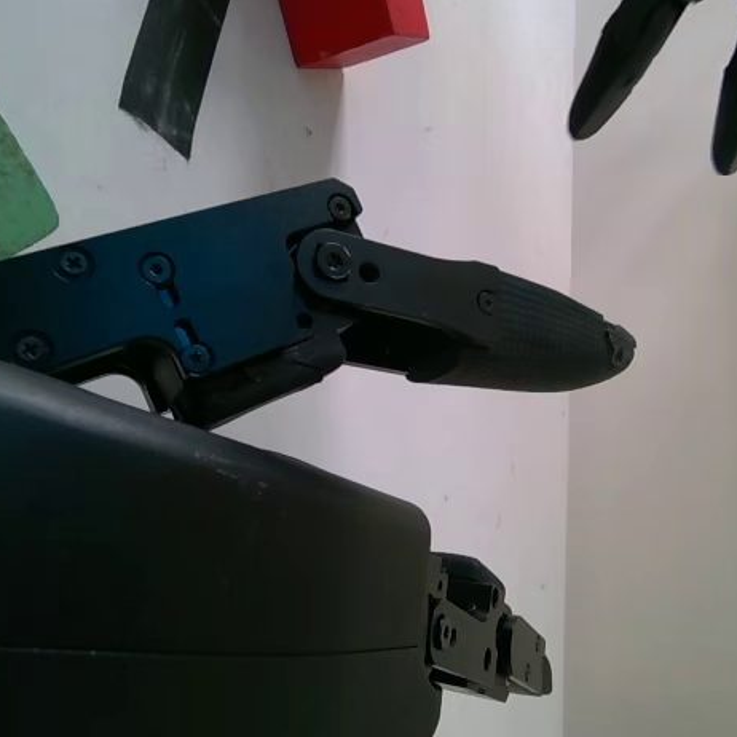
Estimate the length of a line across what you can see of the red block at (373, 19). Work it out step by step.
Real size ≈ 5.8 cm
Edges: (284, 19), (426, 19)
Size in pixels = 426 - 284 = 142 px
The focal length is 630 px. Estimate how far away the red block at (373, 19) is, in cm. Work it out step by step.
Distance from the camera = focal length × real size / size in pixels = 630 × 5.8 / 142 = 25.7 cm
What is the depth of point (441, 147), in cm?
39.3
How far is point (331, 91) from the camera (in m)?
0.285
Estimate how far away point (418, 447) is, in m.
0.343
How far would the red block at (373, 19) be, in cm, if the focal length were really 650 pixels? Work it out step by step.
Distance from the camera = focal length × real size / size in pixels = 650 × 5.8 / 142 = 26.5 cm
